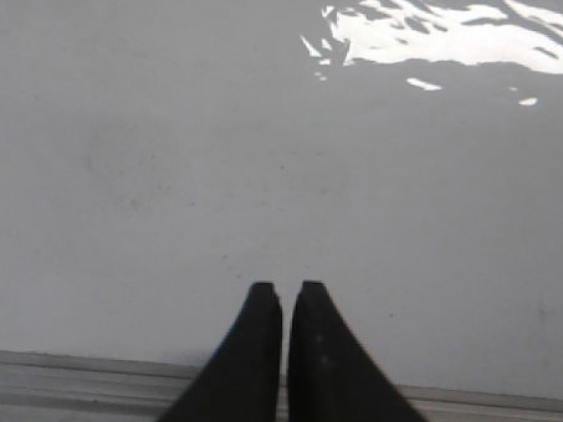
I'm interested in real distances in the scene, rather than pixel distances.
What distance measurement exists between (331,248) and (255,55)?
0.055 metres

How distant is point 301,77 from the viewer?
16.3 centimetres

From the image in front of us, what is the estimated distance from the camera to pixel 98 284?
155 millimetres

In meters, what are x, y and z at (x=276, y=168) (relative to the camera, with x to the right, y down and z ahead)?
(-0.001, -0.011, 0.161)

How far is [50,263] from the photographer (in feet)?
0.509

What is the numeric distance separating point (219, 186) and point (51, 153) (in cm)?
4.4

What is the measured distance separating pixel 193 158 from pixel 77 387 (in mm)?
60

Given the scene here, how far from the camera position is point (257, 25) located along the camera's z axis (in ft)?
0.534

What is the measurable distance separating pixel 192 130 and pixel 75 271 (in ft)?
0.149

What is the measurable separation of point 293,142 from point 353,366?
85 mm

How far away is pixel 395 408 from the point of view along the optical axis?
0.077 metres

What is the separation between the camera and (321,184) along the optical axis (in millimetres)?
161

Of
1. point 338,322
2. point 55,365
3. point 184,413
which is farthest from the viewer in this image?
point 55,365

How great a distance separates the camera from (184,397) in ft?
0.257

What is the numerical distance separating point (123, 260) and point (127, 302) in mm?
11

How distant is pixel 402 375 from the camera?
0.154 meters

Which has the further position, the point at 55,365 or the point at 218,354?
the point at 55,365

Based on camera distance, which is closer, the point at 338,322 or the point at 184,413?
the point at 184,413

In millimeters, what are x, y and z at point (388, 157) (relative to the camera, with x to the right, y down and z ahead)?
(29, -14, 162)

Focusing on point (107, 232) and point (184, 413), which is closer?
point (184, 413)

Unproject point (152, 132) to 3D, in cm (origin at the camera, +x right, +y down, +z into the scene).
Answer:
(-3.4, -2.1, 16.1)

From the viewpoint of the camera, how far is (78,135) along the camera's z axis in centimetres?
16.0

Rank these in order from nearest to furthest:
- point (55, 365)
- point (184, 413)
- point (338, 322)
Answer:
point (184, 413) < point (338, 322) < point (55, 365)
